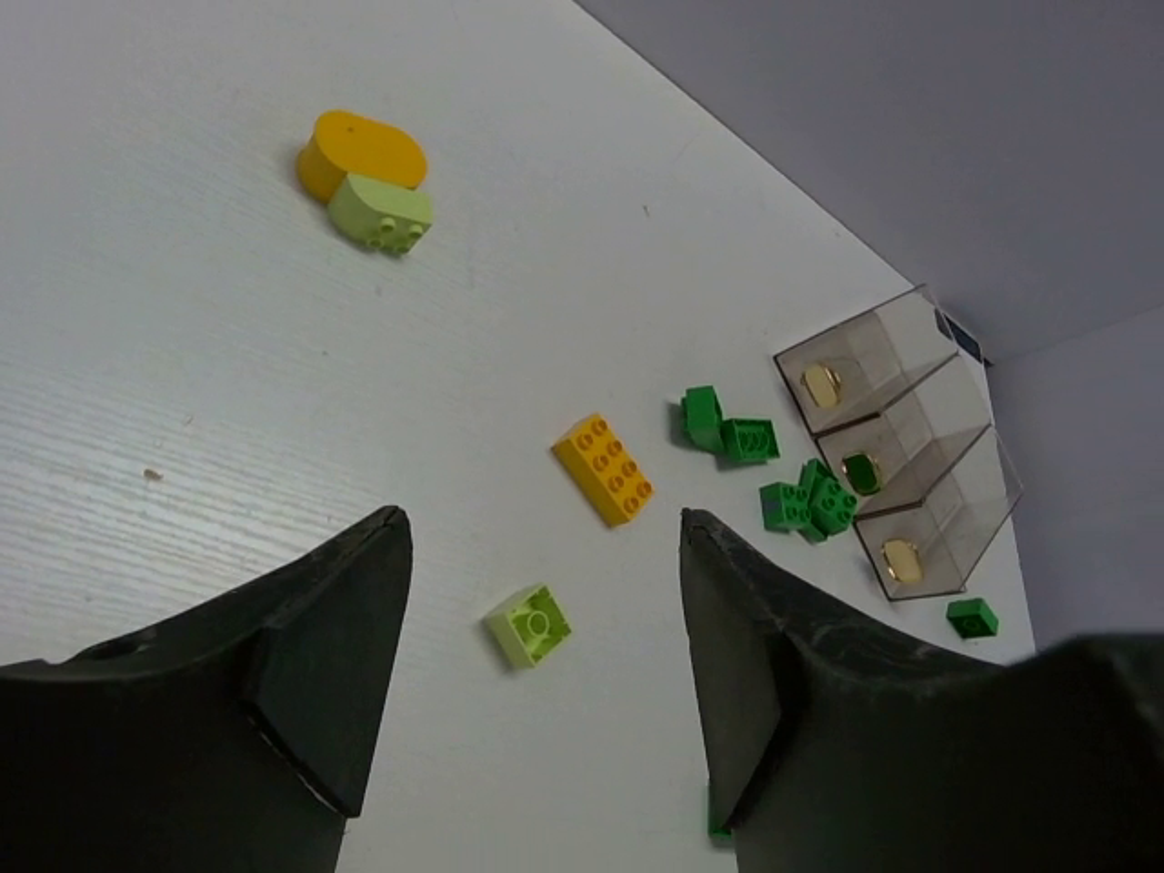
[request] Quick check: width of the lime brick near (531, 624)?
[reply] 3.9 centimeters wide.
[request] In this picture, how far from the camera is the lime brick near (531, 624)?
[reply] About 37.8 centimeters.
